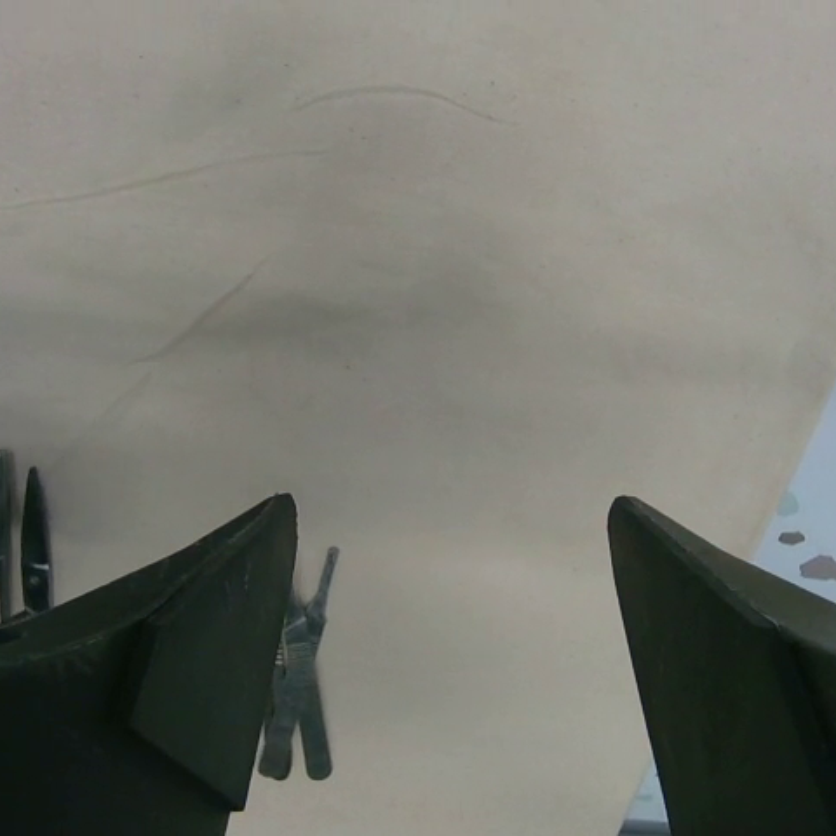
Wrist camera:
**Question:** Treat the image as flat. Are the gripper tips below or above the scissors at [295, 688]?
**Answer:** above

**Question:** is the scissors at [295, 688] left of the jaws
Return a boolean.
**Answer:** true

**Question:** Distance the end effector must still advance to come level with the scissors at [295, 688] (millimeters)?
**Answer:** about 17 mm

